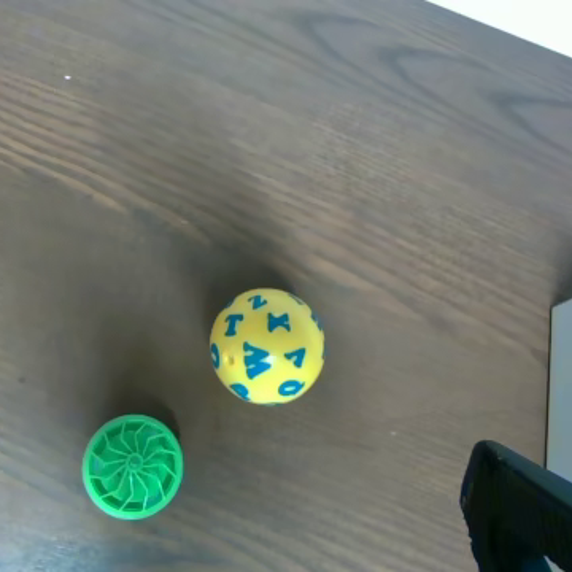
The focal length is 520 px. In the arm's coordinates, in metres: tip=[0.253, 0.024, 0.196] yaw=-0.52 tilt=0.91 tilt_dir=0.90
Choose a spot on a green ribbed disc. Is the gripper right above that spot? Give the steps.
Green ribbed disc: pixel (134, 450)
Spot straight below the gripper: (138, 505)
Error right in the picture ~ -0.005 m
Error up in the picture ~ 0.026 m
Picture right, in the arm's axes = (cos(yaw), sin(yaw)) = (cos(-0.52), sin(-0.52)) = (0.868, -0.497)
Picture up, in the arm's axes = (-sin(yaw), cos(yaw)) = (0.497, 0.868)
Move = error right * picture right + error up * picture up = -0.005 * (0.868, -0.497) + 0.026 * (0.497, 0.868) = (0.009, 0.025) m
Target = tip + move = (0.253, 0.024) + (0.009, 0.025) = (0.262, 0.049) m
Length of the move = sqrt(0.009**2 + 0.025**2) = 0.027 m
Lined up (within 0.02 m)? 0.027 >= 0.02, so no
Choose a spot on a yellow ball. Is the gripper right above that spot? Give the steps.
Yellow ball: pixel (267, 343)
Spot straight below the gripper: (138, 505)
Error right in the picture ~ 0.057 m
Error up in the picture ~ 0.075 m
Picture right, in the arm's axes = (cos(yaw), sin(yaw)) = (cos(-0.52), sin(-0.52)) = (0.868, -0.497)
Picture up, in the arm's axes = (-sin(yaw), cos(yaw)) = (0.497, 0.868)
Move = error right * picture right + error up * picture up = 0.057 * (0.868, -0.497) + 0.075 * (0.497, 0.868) = (0.087, 0.037) m
Target = tip + move = (0.253, 0.024) + (0.087, 0.037) = (0.340, 0.061) m
Length of the move = sqrt(0.087**2 + 0.037**2) = 0.095 m
Lined up (within 0.02 m)? 0.095 >= 0.02, so no
